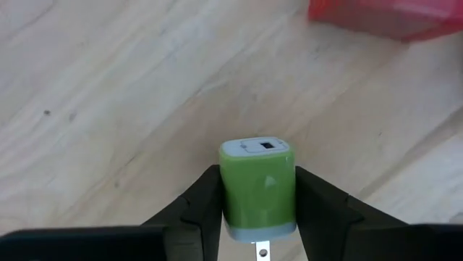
How broad is the small green charger block @ (257, 172)? Give it in millimetres. No need to be exact. Answer in a sentence.
Edge to edge, the small green charger block @ (257, 172) spans 26 millimeters.
How long is the small green charger block @ (257, 172) physically? Give it in millimetres. No need to be exact. Answer in a sentence.
The longest visible dimension of the small green charger block @ (257, 172) is 41 millimeters.
